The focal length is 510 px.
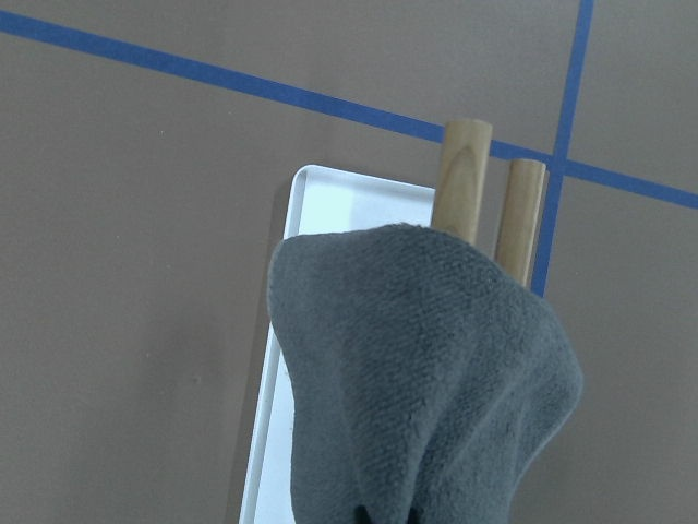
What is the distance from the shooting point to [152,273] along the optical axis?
263 mm

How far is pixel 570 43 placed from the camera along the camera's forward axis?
1.046ft

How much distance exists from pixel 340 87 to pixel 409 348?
0.209m

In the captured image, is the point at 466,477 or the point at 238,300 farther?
the point at 238,300

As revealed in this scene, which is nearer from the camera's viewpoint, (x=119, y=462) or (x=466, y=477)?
(x=466, y=477)

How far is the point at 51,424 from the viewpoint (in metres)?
0.254

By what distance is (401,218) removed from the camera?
29.4 cm

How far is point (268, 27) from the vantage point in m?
0.272

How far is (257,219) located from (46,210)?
103mm

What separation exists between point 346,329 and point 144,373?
7.12 inches

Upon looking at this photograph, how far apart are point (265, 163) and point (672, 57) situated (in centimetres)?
28.3

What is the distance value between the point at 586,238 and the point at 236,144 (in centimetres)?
22.6

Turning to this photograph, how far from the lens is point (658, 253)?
1.127ft

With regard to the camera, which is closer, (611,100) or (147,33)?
(147,33)

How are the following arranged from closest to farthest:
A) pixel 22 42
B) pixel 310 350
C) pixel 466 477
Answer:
1. pixel 466 477
2. pixel 310 350
3. pixel 22 42

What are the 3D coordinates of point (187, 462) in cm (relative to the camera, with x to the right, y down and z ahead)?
(-8.7, 10.6, 27.2)

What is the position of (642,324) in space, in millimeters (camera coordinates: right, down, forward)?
(199, 40, 343)

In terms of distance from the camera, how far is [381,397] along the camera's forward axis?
0.112 metres

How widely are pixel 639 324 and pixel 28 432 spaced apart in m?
0.370

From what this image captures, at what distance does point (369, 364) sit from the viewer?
0.116 metres

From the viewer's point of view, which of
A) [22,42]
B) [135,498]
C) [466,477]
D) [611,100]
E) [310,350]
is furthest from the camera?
[611,100]

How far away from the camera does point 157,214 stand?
26.2 centimetres

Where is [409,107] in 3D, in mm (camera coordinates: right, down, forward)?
(35, -91, 294)
